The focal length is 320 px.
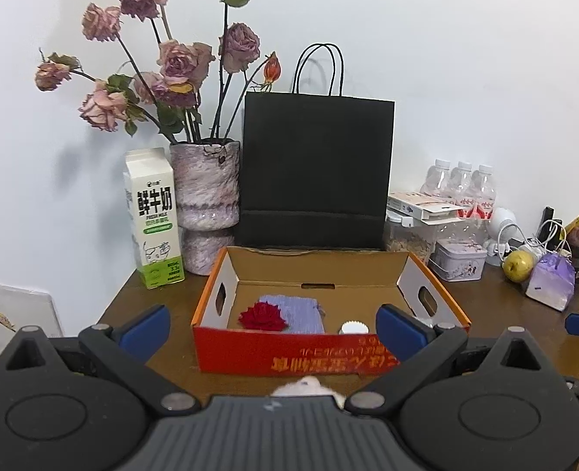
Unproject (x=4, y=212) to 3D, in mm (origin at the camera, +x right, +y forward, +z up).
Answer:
(-765, 617, 55)

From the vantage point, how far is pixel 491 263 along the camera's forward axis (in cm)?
66.7

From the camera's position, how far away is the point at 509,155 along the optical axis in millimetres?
644

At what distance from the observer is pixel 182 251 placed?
1.916ft

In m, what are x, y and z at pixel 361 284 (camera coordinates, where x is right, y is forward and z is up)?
(0.129, 0.564, -0.087)

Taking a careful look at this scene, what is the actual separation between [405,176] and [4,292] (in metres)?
1.151

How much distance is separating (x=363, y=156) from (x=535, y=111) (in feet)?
1.785

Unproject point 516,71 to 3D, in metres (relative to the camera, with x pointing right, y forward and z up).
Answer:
(0.559, 0.567, 0.390)

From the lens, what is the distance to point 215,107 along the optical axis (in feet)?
1.910

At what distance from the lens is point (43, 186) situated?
1.990 feet

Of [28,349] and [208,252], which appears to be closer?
[28,349]

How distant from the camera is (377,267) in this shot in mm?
552

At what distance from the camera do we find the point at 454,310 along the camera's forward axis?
377mm

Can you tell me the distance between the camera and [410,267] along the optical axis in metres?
0.532

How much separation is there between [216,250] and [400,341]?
0.484m

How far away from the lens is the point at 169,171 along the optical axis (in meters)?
0.486

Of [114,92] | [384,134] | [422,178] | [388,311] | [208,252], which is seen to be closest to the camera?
[388,311]

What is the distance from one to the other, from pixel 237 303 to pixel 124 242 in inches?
13.80

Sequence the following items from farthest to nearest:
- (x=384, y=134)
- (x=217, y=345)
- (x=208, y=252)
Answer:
(x=208, y=252)
(x=384, y=134)
(x=217, y=345)

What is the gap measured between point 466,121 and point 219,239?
1.916 ft

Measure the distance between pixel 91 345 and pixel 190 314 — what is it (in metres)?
0.406

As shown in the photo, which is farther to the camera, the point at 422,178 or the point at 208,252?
the point at 422,178

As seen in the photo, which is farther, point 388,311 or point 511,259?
point 511,259
